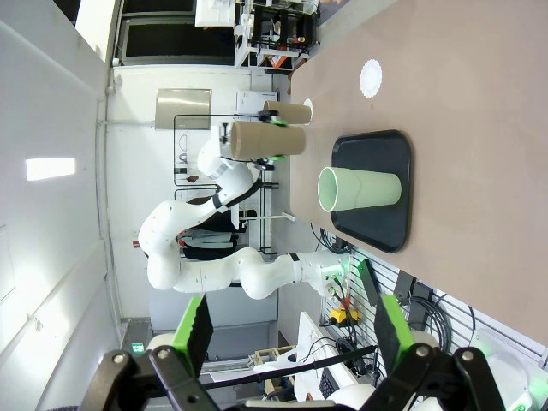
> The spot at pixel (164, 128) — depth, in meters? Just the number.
4.113
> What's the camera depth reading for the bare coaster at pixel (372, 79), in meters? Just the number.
0.668
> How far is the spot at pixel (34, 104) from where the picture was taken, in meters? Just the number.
2.030
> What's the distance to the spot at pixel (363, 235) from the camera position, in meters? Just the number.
0.756
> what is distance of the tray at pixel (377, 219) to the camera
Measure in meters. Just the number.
0.696
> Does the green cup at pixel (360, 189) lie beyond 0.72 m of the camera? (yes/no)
No.
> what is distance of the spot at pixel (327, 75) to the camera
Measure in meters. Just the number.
0.893
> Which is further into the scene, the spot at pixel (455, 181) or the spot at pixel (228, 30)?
spot at pixel (228, 30)
